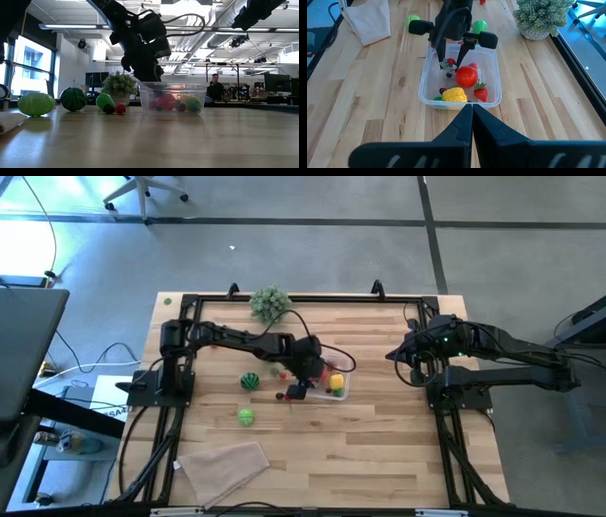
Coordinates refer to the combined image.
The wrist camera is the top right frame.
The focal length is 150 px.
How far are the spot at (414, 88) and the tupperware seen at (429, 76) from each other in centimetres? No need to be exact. approximately 5 cm
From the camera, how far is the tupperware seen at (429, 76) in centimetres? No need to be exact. approximately 37 cm
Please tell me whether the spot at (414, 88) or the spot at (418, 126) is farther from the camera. the spot at (414, 88)
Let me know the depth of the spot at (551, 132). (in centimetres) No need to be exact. approximately 33 cm
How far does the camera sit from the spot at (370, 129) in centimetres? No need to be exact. approximately 33 cm
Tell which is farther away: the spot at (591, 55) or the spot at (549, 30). the spot at (591, 55)
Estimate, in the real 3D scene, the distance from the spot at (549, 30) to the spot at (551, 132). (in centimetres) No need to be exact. approximately 28 cm
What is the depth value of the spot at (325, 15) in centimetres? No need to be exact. approximately 57 cm
